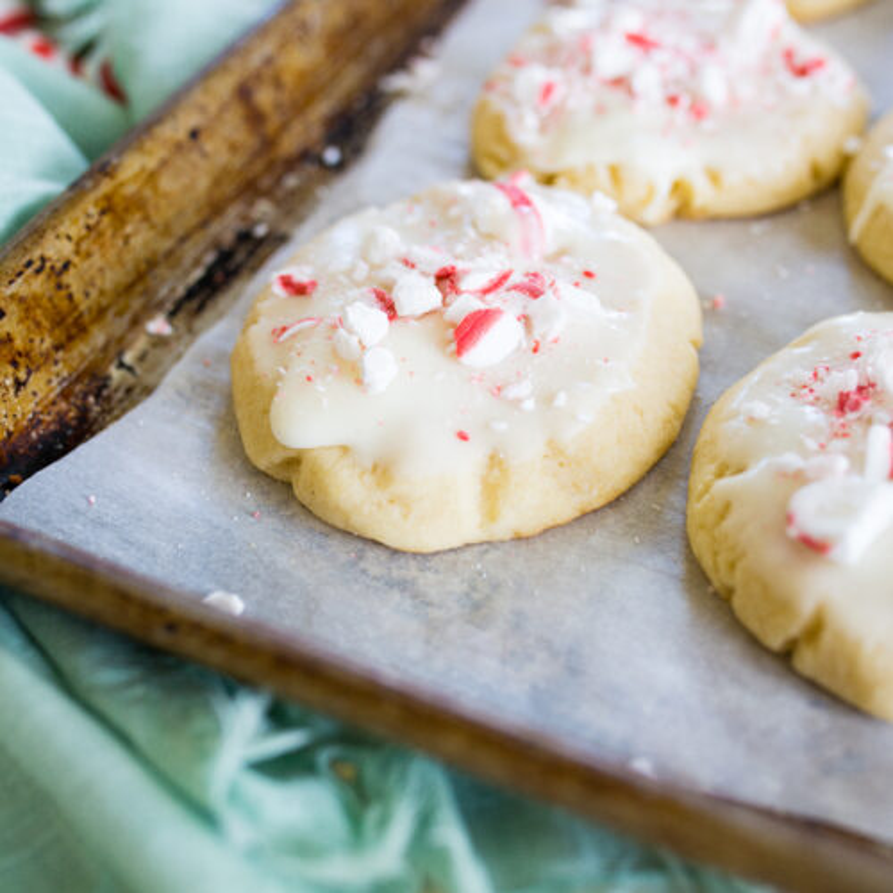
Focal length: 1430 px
Question: How much distance separates the camera from the red and white candy piece seen at <525, 215>?
Answer: Roughly 204 millimeters from the viewpoint.

Question: In this picture, how far from the camera is the peppermint cookie seen at <468, 363>?
Answer: The depth is 190 millimeters.

Question: What's the camera-distance offset of pixel <731, 58> beyond pixel <272, 713>?
Answer: Depth difference is 69 millimeters.

Question: how far away is pixel <358, 676> from the camera in this shot
Answer: Close to 156 millimeters.

